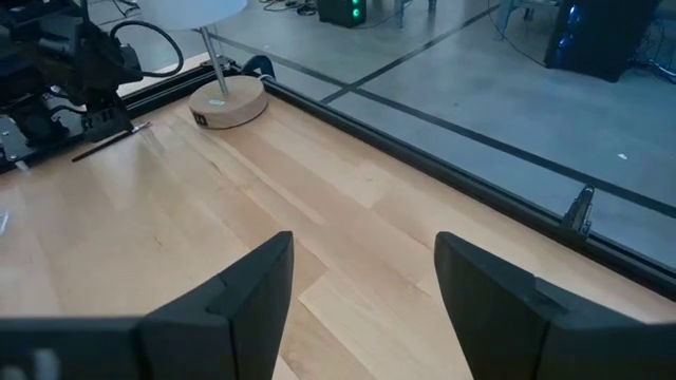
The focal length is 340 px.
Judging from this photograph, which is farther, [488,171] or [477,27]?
[477,27]

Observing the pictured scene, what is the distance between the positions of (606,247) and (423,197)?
196 millimetres

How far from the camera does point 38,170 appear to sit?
0.55 m

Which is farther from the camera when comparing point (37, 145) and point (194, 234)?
point (37, 145)

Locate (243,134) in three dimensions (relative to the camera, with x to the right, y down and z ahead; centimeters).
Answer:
(-15.6, -9.6, 58.4)

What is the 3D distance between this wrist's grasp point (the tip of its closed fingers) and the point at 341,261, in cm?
28.0

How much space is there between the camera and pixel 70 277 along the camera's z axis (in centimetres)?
39.7

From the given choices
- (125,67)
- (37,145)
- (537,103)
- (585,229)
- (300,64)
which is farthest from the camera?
(300,64)

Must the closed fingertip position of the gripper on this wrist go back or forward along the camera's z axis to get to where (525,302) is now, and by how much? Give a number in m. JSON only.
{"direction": "back", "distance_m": 0.044}

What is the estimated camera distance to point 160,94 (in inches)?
26.89

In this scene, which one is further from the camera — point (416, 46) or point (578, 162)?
point (416, 46)

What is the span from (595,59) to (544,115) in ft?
2.37

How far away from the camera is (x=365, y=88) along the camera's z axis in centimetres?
247.2

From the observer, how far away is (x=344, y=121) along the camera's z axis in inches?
22.01

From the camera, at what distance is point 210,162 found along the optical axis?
535 mm

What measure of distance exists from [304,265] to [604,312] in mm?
339

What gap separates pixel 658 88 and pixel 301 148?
2756 millimetres

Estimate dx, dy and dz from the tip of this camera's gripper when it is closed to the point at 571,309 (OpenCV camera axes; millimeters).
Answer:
(31, 3, -49)

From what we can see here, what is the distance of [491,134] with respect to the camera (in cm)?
197.8

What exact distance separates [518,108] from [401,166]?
203.3 cm

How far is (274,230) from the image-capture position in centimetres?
42.3

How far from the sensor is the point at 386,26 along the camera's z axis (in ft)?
10.72

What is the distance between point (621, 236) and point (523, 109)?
3.322ft

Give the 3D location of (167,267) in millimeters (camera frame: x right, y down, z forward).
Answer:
(-194, 89, 396)

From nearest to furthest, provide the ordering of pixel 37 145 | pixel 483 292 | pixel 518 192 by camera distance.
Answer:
pixel 483 292, pixel 37 145, pixel 518 192

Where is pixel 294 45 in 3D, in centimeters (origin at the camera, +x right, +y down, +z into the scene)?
(-37.4, -131.1, 309.8)

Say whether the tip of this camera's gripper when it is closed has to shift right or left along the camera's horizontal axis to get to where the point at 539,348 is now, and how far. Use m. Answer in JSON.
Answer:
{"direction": "right", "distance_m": 0.026}
